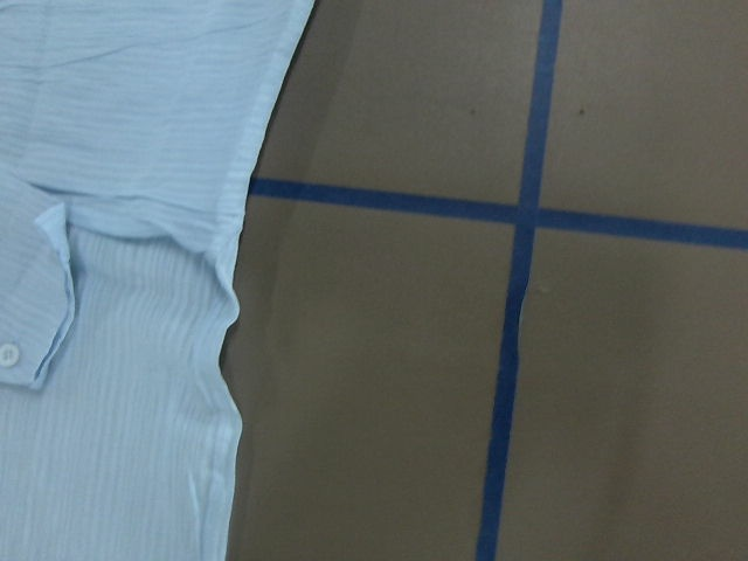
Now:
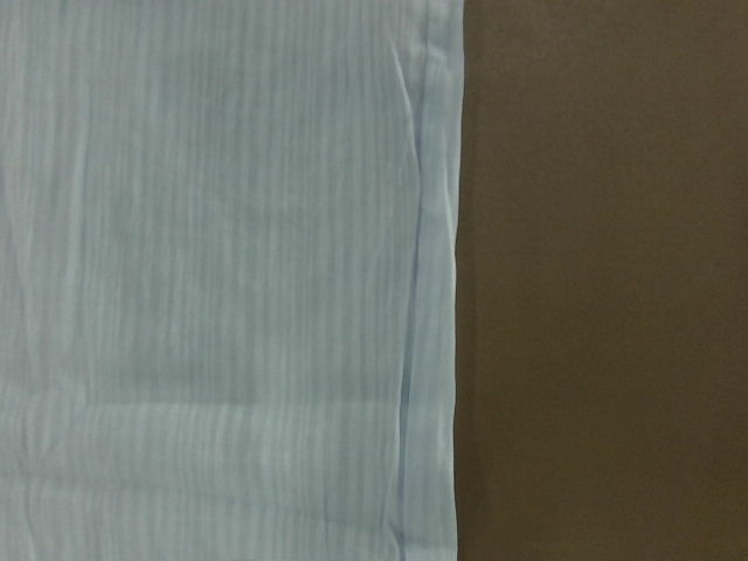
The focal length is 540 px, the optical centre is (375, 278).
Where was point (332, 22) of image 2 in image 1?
[153, 445]
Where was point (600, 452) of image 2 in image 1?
out of view
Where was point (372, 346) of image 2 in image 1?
out of view
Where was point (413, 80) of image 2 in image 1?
[200, 492]
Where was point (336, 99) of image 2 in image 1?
[150, 497]
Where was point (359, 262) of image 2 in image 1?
out of view
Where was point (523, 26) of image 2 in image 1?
[275, 464]
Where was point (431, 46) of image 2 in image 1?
[215, 470]
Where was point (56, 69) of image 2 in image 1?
out of view
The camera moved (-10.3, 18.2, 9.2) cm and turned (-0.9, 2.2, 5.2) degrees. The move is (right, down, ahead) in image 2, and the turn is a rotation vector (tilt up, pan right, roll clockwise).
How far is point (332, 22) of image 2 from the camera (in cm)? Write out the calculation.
Same point in image 1: (153, 445)
Lens distortion: small
With the camera's turn undone = (153, 445) rotated by (0.9, -2.2, -5.2) degrees = (146, 459)
Disparity in y = 459 - 22 = 437 px
Pixels from centre = 459 - 278 = 181 px
Depth = (focal length · move down - pixels from centre · move ahead) / disparity = (540 · 18.2 - 181 · 9.2) / 437 = (9828 - 1665.2) / 437 = 8162.8 / 437 = 18.7 cm
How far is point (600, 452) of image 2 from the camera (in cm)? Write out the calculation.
Same point in image 1: out of view, so can't triangulate
Estimated depth ≈ 17.6 cm
